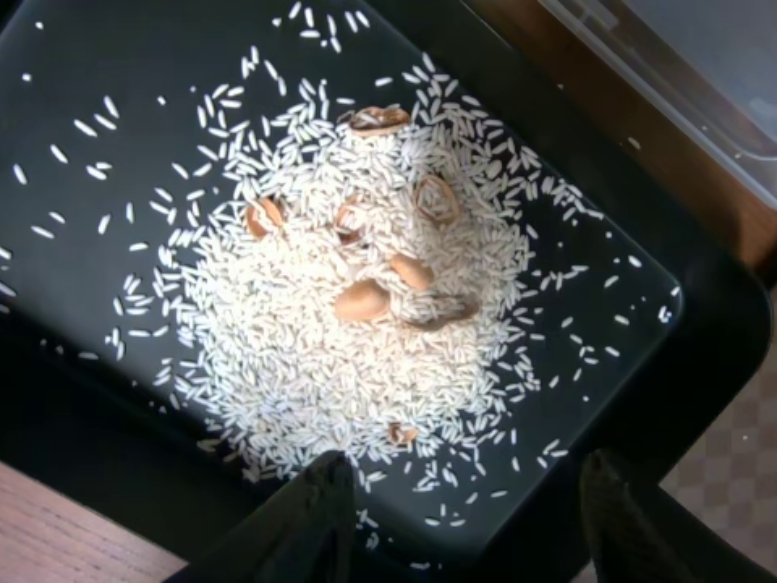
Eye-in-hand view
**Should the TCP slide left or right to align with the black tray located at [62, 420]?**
left

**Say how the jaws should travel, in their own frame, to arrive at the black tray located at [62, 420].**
left by 13.2 cm / down by 4.1 cm / forward by 6.4 cm

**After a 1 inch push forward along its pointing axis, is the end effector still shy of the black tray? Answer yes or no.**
yes

